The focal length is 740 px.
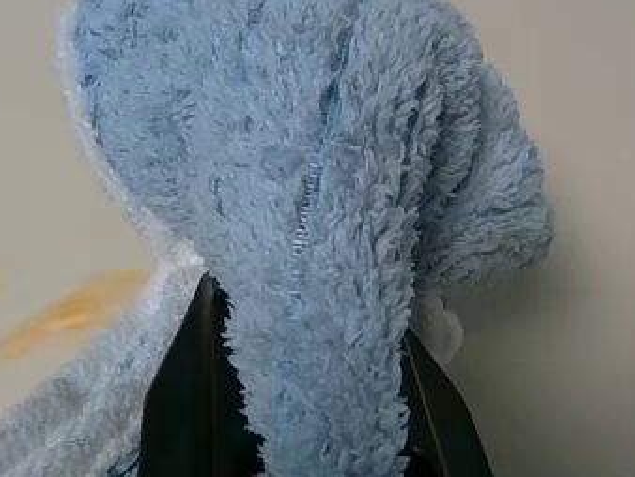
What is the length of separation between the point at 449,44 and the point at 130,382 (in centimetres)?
7.6

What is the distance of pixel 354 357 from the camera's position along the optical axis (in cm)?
10.3

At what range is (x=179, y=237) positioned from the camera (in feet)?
0.421

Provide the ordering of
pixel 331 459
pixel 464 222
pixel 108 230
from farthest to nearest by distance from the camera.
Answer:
pixel 108 230 → pixel 464 222 → pixel 331 459

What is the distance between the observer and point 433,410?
101 millimetres

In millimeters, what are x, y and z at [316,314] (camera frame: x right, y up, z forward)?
(0, -11, 106)

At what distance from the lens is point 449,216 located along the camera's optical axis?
0.133 meters

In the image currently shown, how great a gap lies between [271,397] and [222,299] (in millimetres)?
21

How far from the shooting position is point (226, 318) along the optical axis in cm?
11.4

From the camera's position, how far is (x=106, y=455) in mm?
112

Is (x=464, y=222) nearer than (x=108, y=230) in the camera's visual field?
Yes

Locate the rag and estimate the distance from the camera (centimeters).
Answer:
(310, 183), 11.0 centimeters

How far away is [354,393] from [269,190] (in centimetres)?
3.3

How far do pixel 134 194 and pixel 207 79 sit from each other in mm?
25

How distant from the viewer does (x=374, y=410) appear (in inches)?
3.94

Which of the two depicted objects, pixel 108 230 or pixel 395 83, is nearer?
pixel 395 83

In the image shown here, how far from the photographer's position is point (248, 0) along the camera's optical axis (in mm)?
123

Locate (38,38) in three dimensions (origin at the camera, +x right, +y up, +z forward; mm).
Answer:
(-96, 69, 247)
